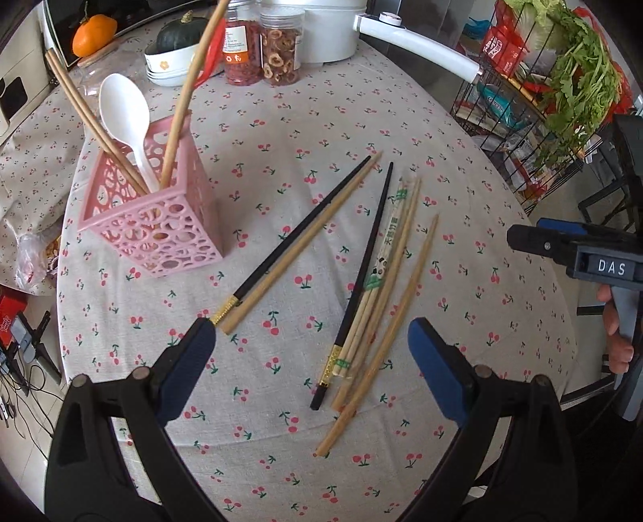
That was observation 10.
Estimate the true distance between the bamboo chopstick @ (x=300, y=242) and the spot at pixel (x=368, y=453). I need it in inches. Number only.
7.1

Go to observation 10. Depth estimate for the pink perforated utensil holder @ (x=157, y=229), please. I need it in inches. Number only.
5.0

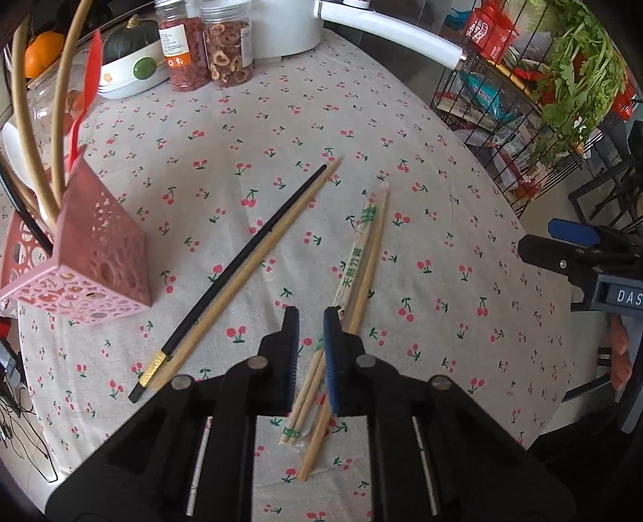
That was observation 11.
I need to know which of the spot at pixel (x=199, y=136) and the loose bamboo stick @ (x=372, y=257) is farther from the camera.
spot at pixel (x=199, y=136)

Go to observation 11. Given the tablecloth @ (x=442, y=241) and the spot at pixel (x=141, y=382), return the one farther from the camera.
tablecloth @ (x=442, y=241)

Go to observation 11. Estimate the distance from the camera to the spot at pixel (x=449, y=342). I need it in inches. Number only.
6.2

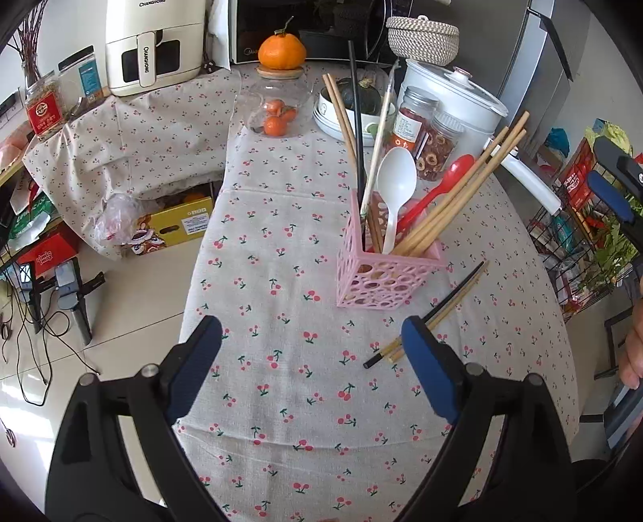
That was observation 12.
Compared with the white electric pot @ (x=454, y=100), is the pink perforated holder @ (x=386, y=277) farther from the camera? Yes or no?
no

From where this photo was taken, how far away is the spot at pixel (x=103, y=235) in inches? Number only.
15.1

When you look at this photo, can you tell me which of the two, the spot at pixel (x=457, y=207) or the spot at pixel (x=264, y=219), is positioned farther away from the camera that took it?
spot at pixel (x=264, y=219)

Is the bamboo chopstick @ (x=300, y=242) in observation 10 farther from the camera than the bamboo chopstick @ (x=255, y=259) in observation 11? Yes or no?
yes

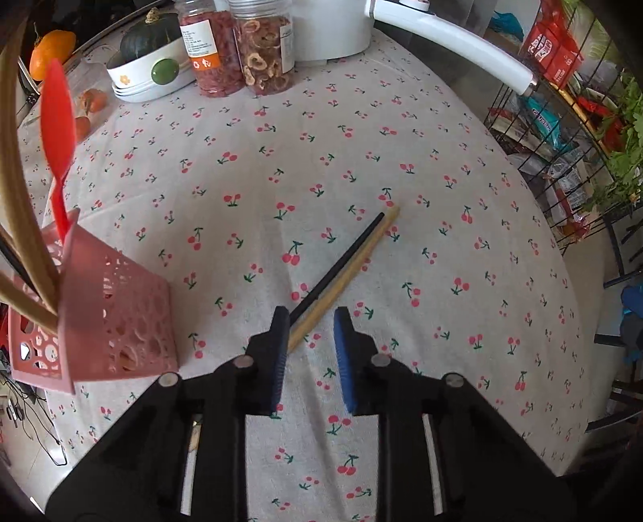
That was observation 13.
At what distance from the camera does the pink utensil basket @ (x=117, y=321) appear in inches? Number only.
3.5

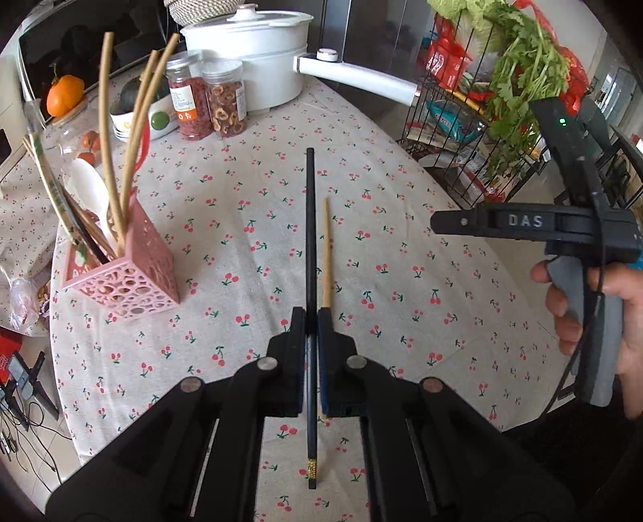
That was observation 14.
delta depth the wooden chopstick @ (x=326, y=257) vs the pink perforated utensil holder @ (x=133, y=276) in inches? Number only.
4.0

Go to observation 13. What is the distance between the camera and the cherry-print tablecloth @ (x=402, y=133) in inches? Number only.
8.2

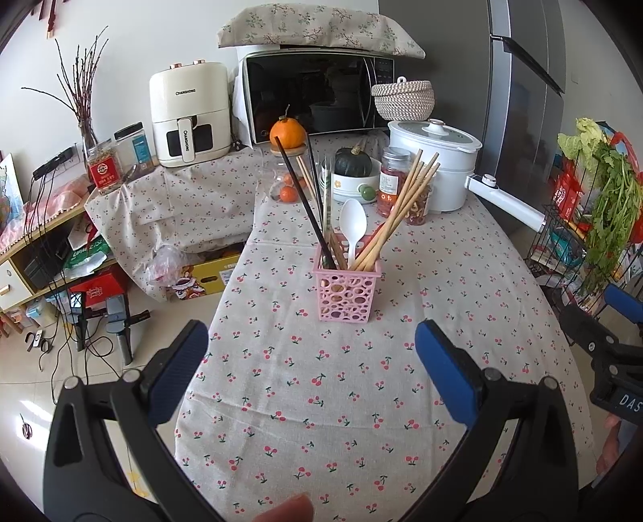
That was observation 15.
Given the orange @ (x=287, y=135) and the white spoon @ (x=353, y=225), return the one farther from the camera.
orange

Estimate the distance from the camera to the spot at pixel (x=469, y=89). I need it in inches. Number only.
20.1

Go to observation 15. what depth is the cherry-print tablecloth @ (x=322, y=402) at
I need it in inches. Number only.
9.5

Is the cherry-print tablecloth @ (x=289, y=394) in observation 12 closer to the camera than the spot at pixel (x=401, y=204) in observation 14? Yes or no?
yes

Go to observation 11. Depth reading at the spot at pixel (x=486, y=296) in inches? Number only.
6.7

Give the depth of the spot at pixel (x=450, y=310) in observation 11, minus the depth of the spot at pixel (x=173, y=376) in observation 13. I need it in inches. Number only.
4.0

